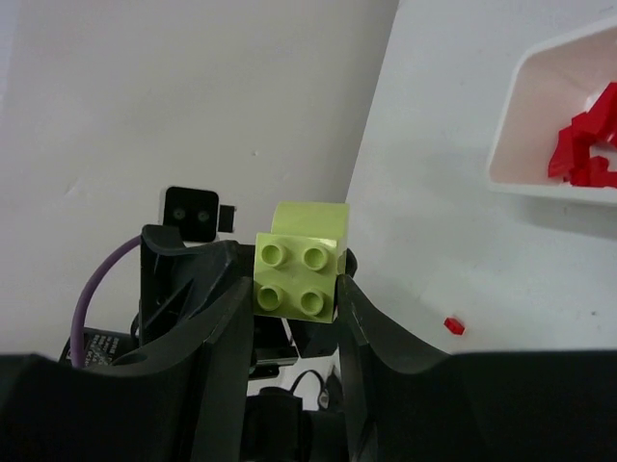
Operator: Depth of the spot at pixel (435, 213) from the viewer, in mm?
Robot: 412
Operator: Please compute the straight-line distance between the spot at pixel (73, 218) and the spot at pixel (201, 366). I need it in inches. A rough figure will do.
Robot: 26
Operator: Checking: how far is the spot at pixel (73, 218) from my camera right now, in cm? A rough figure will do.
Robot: 63
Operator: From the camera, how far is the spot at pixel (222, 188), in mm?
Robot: 683
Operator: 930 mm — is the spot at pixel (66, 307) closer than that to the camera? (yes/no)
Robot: Yes.
